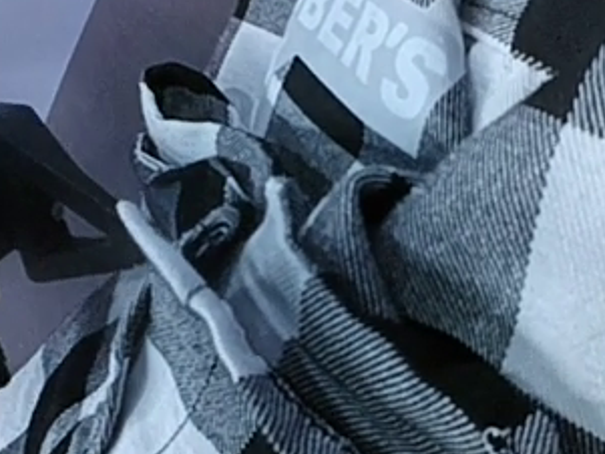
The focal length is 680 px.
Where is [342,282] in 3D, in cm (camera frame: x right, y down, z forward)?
(0.7, 1.0, 11.8)

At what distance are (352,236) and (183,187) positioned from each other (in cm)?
7.3

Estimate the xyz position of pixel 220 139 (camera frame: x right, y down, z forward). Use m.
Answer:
(-0.021, -0.022, 0.169)

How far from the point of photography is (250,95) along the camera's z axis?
0.204 metres

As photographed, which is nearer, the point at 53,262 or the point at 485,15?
the point at 485,15

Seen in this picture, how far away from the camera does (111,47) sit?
436 mm

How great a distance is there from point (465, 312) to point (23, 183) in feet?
0.609

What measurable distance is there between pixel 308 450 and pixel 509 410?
3.6 cm

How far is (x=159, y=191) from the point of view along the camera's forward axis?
18.6 cm

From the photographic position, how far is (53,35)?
1.906ft

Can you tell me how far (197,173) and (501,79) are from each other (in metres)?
0.082

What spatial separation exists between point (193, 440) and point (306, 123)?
0.078 m

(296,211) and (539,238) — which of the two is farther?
(296,211)

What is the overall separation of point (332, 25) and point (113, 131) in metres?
0.235

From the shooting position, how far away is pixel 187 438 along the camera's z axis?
137 millimetres

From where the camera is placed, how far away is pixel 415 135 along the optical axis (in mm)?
133

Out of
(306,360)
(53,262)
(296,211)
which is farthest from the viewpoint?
(53,262)

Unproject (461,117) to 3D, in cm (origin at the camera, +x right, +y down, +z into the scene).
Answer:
(3.1, -2.2, 13.0)

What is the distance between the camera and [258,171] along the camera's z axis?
0.524 feet

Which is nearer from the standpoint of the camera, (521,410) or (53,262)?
(521,410)

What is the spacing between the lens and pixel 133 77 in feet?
1.190

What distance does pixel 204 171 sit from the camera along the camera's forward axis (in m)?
0.173

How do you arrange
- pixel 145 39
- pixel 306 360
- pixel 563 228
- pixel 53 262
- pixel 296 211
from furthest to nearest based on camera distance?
1. pixel 145 39
2. pixel 53 262
3. pixel 296 211
4. pixel 306 360
5. pixel 563 228
